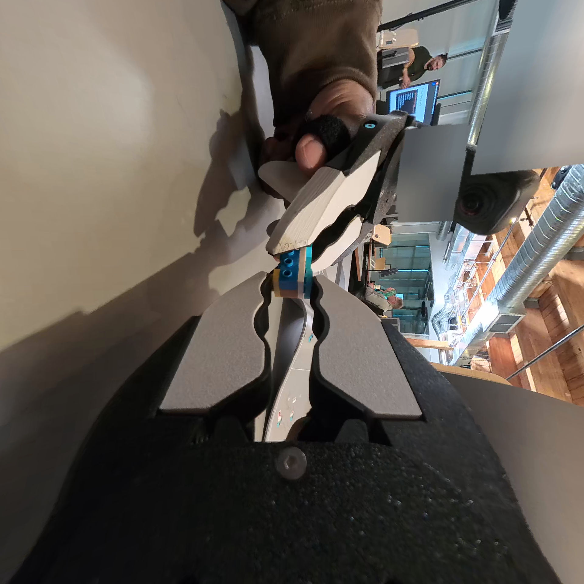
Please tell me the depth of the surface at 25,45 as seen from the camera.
It's 7.7 cm away.
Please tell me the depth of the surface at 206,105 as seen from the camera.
It's 15.6 cm away.
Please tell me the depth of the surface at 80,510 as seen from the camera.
It's 4.6 cm away.
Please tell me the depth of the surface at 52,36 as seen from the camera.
It's 8.4 cm away.
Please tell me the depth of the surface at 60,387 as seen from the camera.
It's 8.8 cm away.
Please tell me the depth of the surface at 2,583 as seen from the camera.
It's 7.5 cm away.
